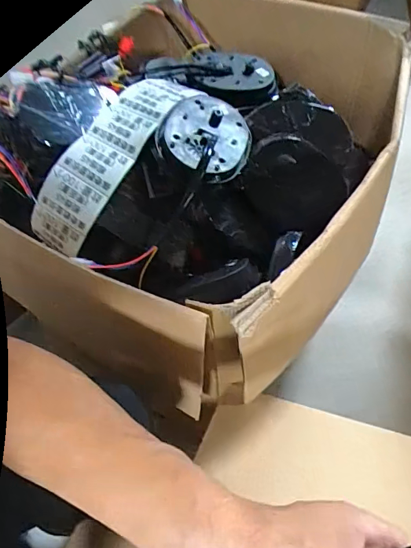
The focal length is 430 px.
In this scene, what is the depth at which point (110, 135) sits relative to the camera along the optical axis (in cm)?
59.4

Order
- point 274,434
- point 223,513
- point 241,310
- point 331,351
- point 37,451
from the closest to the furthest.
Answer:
1. point 223,513
2. point 37,451
3. point 241,310
4. point 274,434
5. point 331,351

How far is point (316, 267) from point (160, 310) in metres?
0.174

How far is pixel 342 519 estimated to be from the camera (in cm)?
26.3

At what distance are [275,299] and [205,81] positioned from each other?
0.508 meters

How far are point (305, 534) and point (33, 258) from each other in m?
0.402

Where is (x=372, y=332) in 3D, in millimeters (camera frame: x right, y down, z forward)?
(360, 127, 931)

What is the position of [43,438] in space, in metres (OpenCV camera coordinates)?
(-0.118, 0.119, 0.312)

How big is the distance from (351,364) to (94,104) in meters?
0.706

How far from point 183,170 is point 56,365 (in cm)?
29.6

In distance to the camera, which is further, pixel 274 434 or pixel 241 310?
pixel 274 434

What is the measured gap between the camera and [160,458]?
0.290 meters

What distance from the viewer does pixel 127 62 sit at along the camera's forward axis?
0.818 meters

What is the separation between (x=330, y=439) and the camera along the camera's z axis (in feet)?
1.855

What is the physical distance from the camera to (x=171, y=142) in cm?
54.0

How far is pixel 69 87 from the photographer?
669 millimetres

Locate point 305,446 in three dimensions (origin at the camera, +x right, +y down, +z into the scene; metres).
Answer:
(0.132, 0.228, 0.568)

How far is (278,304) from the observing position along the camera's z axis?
1.430 ft

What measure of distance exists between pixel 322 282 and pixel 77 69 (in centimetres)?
52.2

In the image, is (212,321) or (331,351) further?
(331,351)

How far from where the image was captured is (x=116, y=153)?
0.585 metres

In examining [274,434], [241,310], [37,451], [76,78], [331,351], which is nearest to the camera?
[37,451]

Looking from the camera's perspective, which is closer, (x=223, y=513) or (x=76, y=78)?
(x=223, y=513)
